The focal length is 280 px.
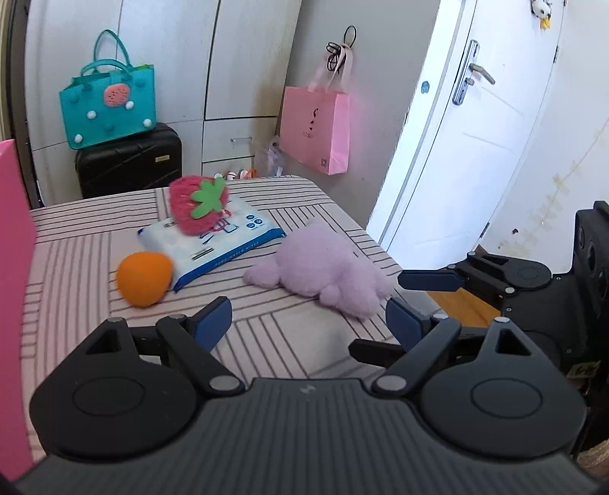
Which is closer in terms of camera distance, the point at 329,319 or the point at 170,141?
the point at 329,319

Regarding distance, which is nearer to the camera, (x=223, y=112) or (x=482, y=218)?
(x=223, y=112)

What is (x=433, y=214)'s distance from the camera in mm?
1006

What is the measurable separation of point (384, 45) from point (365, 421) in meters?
0.870

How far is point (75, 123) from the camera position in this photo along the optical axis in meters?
0.552

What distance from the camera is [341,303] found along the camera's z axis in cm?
21.8

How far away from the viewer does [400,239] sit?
1.001 meters

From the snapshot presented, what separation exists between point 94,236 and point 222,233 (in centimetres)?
13.8

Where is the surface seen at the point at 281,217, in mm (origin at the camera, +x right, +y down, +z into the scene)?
(-29, -20, 326)

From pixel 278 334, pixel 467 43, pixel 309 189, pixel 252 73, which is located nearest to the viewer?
pixel 278 334

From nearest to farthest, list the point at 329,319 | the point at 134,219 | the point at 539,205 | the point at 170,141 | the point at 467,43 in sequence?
1. the point at 329,319
2. the point at 134,219
3. the point at 467,43
4. the point at 170,141
5. the point at 539,205

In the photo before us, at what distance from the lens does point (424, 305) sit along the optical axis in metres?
0.255

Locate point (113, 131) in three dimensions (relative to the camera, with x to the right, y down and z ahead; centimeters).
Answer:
(-56.8, -30.3, 65.2)

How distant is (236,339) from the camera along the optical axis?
19.0 centimetres

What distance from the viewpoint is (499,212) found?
4.352 feet

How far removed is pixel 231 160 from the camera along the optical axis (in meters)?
1.181

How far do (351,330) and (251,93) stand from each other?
1.073 meters

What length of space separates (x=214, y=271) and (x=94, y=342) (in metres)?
0.171

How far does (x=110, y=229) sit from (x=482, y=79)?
100.7 cm

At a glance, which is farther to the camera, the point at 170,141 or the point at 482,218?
the point at 482,218

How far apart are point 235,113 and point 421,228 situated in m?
0.867

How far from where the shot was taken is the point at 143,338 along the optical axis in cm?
8.0

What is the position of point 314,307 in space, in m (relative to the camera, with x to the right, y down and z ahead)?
(0.007, 0.060, 0.230)
